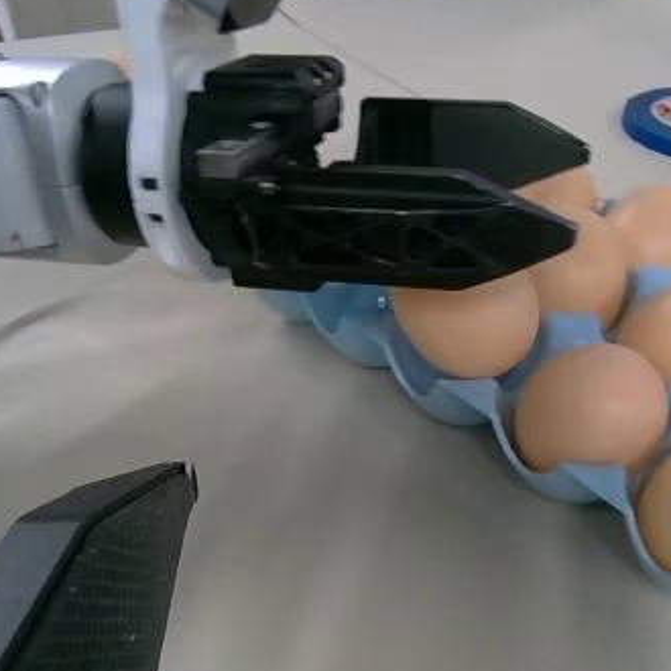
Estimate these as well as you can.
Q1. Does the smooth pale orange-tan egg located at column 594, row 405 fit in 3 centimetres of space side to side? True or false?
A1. false

